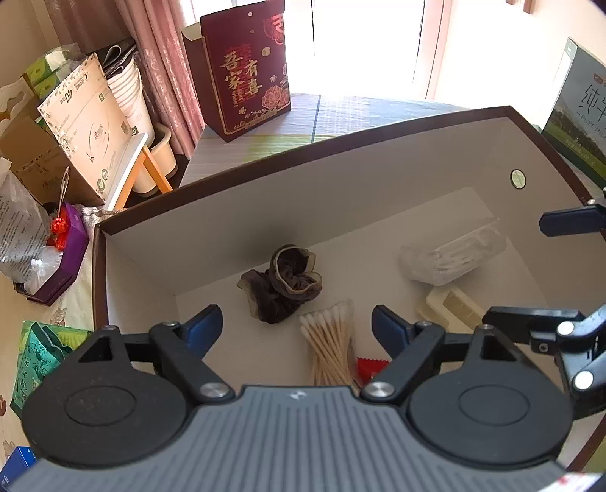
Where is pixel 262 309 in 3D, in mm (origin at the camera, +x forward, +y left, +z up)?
(201, 28, -45)

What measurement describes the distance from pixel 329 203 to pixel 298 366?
4.81 inches

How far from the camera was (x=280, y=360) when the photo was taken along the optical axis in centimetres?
20.0

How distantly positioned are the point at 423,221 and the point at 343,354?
0.482 ft

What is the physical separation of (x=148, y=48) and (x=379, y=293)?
1.230 metres

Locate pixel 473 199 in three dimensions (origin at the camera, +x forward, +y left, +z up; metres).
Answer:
(0.251, -0.181, 0.051)

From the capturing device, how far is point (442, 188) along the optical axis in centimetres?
24.6

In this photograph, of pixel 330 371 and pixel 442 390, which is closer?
pixel 442 390

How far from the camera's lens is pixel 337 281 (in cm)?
22.8

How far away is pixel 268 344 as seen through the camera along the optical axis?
0.207m

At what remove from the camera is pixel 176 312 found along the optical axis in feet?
0.713

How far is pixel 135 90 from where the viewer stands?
0.844 m

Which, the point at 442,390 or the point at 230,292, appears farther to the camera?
the point at 230,292

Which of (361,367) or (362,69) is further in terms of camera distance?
(362,69)

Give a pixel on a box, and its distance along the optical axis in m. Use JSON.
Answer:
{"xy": [114, 242], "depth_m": 0.146}

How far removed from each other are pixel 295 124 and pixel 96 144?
794 mm

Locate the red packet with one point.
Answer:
[369,369]

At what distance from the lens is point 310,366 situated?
0.193 meters

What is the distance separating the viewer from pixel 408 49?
1.142m
